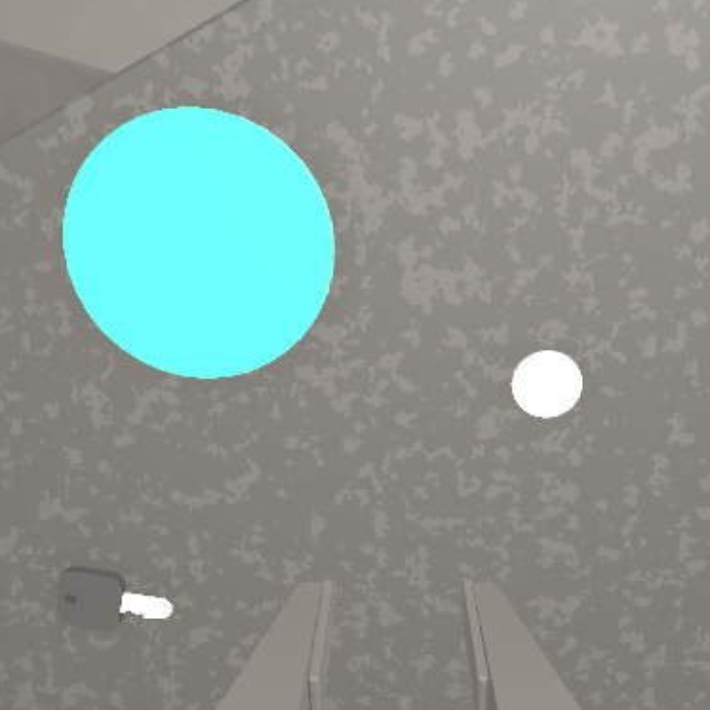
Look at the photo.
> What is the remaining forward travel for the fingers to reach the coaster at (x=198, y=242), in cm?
Still 12.2cm.
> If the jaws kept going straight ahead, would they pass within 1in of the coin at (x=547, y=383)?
No.
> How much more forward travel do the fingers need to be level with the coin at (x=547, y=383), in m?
Roughly 0.121m ahead of the tips.
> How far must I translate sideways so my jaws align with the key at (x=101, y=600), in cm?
About 10.9cm to the left, I think.
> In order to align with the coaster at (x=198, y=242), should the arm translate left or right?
Left, as far as I can tell.
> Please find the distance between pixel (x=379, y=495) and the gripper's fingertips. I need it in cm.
Distance is 13.5cm.
